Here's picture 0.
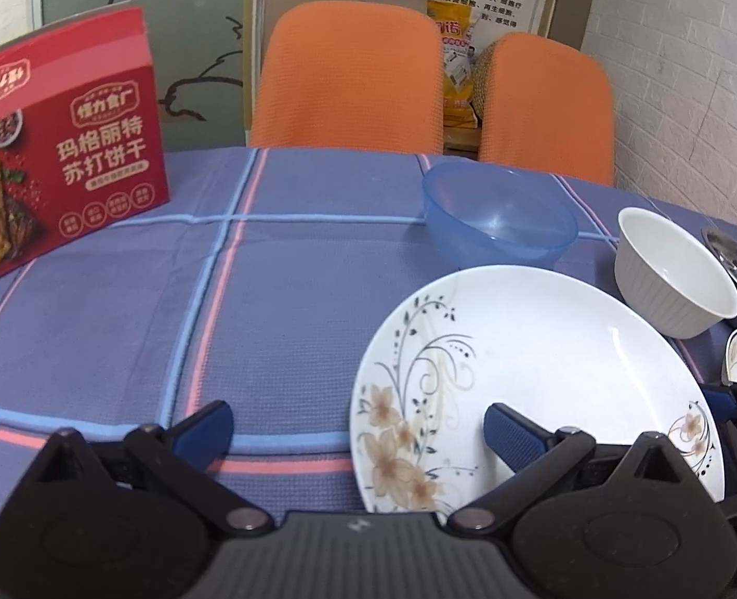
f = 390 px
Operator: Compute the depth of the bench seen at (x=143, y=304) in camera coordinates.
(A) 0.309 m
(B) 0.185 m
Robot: B
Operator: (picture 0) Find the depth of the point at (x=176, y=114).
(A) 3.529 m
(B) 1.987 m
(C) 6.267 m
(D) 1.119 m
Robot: D
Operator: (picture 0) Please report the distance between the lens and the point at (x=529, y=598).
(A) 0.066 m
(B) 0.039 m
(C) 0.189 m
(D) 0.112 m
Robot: B
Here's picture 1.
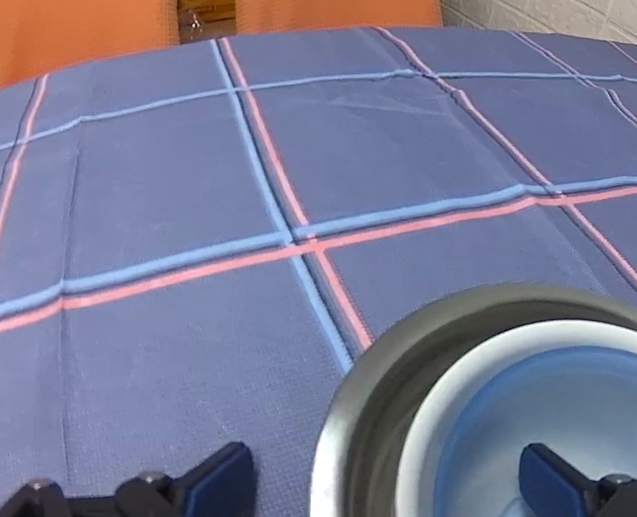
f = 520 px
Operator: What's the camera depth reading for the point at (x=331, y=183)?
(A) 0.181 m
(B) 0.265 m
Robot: B
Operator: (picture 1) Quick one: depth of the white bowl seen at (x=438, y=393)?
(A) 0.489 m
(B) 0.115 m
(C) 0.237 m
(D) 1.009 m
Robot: B
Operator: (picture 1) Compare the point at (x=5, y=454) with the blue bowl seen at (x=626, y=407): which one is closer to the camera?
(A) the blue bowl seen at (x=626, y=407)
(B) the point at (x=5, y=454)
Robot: A
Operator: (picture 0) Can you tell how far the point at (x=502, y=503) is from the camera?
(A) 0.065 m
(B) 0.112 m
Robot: A
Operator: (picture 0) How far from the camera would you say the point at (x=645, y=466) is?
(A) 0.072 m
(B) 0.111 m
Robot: A
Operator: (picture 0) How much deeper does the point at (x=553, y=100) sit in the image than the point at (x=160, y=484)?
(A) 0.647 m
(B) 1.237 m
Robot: A
